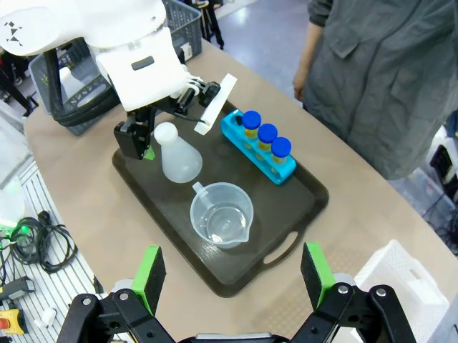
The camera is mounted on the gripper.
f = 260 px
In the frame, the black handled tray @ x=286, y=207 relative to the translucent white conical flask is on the right.
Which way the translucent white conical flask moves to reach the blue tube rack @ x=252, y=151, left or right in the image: right.
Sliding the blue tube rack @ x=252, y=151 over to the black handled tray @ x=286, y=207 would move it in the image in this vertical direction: down.
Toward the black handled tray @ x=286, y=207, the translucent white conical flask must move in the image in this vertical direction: down.
